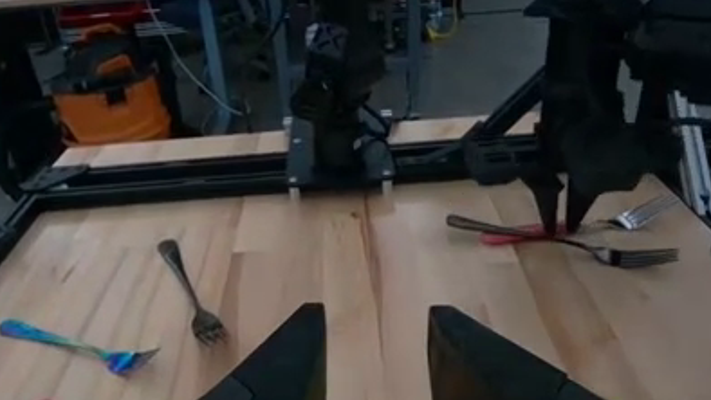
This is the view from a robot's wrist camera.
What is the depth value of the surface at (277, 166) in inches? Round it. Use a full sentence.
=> In this image, the depth of the surface at (277, 166) is roughly 29 in.
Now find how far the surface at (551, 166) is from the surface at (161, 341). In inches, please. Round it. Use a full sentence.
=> Going straight from the surface at (161, 341) to the surface at (551, 166) covers 14 in.
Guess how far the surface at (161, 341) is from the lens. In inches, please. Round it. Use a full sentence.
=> The distance from the camera to the surface at (161, 341) comes out to 19 in.
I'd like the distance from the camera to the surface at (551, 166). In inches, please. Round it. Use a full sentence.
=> The surface at (551, 166) has a depth from the camera of 20 in.
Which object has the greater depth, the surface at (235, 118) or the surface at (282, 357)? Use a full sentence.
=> When the surface at (235, 118) and the surface at (282, 357) are compared by camera distance, the farther is the surface at (235, 118).
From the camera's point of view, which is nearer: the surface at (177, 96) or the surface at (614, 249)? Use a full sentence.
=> Of the surface at (177, 96) and the surface at (614, 249), nearest the camera position is the surface at (614, 249).
